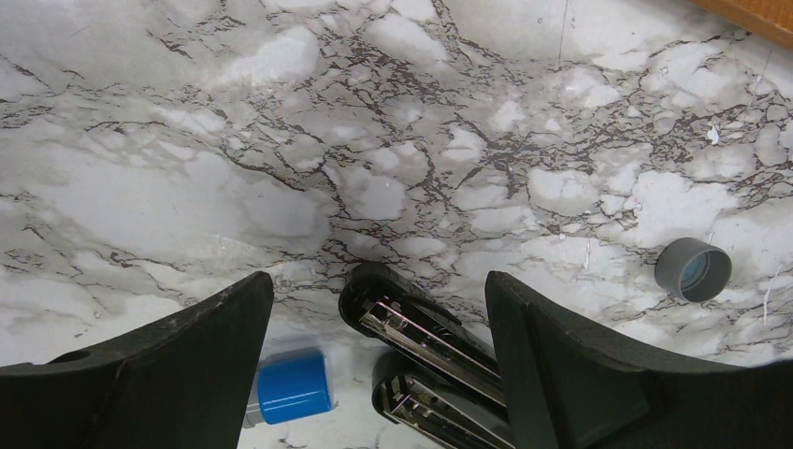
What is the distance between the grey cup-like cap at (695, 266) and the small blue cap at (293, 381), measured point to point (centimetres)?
The distance is about 22.3 centimetres.
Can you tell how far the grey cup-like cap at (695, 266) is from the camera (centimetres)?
It's roughly 22.4 centimetres from the lens.
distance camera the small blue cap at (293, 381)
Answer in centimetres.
18.8 centimetres.
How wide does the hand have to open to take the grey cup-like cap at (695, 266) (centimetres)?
Just about 3.7 centimetres.
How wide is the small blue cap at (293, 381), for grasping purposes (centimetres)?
I'd say 3.2 centimetres.
